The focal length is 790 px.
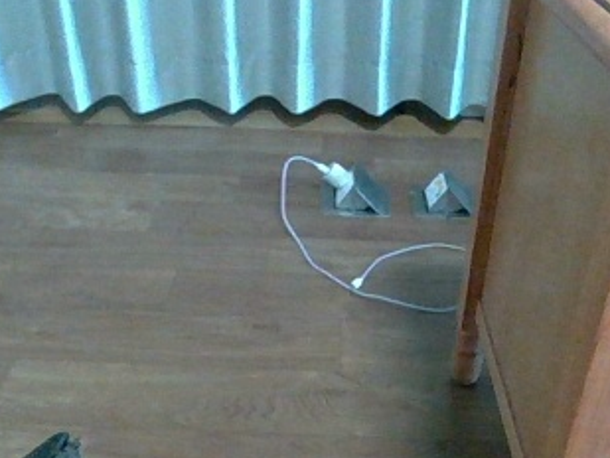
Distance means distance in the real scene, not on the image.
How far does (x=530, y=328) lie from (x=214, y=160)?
1001 mm

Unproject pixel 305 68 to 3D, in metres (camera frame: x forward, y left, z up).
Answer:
(1.641, -0.001, 0.324)

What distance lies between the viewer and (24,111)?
68.06 inches

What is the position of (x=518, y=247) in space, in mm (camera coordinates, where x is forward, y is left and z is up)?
(686, -186, -17)

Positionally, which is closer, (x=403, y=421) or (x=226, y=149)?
(x=403, y=421)

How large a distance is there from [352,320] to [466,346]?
19.4cm

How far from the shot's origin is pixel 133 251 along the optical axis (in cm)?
122.8

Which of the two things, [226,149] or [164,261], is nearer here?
[164,261]

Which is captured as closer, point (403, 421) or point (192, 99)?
point (403, 421)

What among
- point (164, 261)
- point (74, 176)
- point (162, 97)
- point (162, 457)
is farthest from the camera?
point (162, 97)

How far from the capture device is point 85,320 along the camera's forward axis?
1.065 metres

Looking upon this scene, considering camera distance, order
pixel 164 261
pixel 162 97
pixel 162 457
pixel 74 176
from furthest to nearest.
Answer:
pixel 162 97 → pixel 74 176 → pixel 164 261 → pixel 162 457

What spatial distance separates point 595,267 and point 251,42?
1.278m

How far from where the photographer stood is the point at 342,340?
1035 millimetres

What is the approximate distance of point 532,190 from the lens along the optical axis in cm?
63.8

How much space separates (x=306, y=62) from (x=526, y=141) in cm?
101.8

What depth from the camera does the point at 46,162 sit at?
151.2cm

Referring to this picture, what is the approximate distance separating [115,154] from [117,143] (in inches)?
2.26

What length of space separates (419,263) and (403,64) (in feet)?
1.954

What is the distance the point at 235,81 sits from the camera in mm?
1654

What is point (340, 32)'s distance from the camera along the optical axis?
164.1 centimetres

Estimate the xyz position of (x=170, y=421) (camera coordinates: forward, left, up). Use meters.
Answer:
(0.896, 0.155, -0.222)

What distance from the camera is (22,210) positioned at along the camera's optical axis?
1.339m
